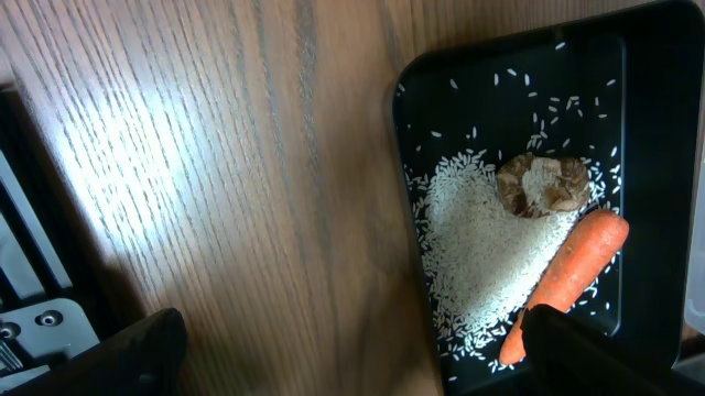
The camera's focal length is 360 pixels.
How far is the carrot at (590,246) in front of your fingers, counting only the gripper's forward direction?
0.131 m
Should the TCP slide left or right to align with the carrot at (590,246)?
Right
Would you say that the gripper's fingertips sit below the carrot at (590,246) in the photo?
Yes
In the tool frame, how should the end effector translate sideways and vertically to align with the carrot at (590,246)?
0.160 m right; 0.063 m down
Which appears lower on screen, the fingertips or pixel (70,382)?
Pixel (70,382)
